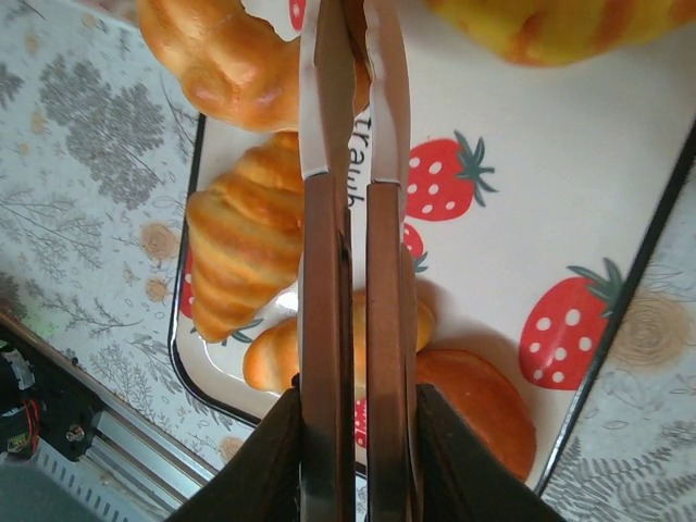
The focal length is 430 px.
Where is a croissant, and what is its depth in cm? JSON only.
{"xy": [245, 222], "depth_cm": 23.6}
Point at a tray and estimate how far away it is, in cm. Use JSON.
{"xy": [581, 140], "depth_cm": 21.5}
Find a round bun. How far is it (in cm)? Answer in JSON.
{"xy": [482, 396], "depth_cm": 21.8}
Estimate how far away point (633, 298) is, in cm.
22.5
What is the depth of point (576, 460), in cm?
24.9
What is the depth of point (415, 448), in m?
0.077
